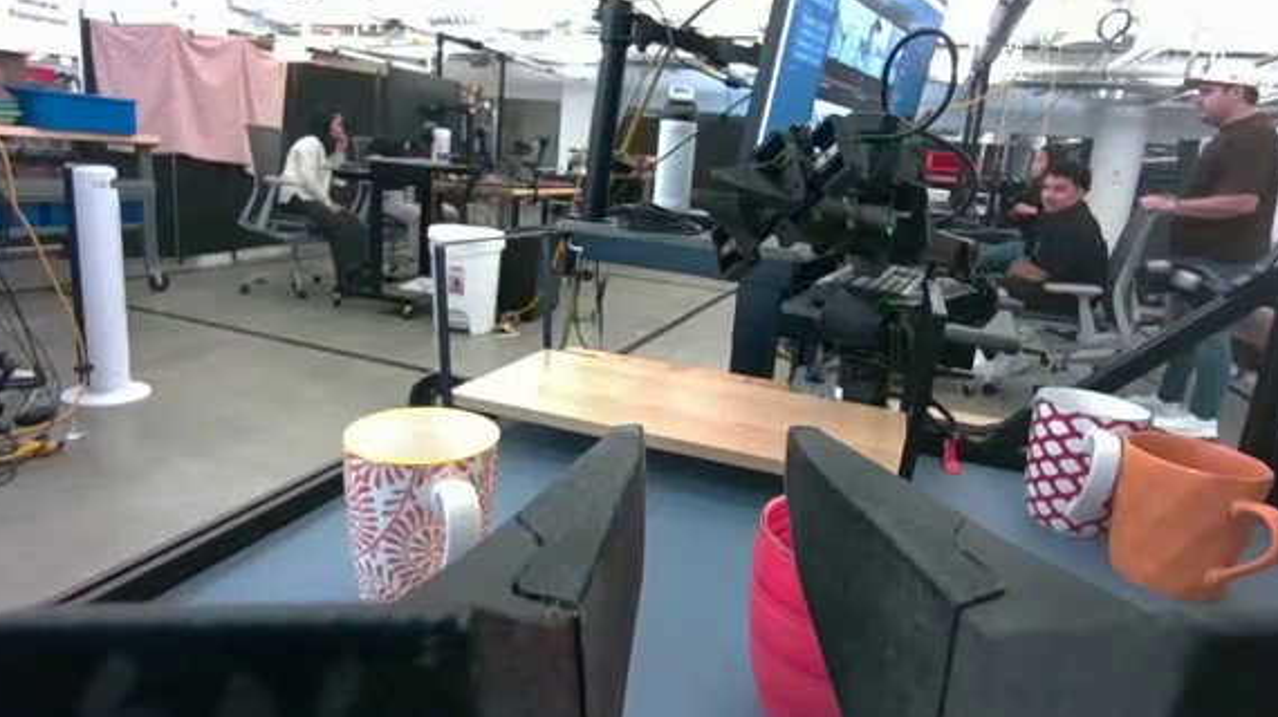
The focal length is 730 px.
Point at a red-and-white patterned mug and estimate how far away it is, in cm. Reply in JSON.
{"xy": [1072, 411], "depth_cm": 58.1}
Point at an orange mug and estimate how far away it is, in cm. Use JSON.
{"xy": [1191, 489], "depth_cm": 48.8}
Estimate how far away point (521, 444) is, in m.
0.67
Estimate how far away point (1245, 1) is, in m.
4.09
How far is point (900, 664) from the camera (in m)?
0.07
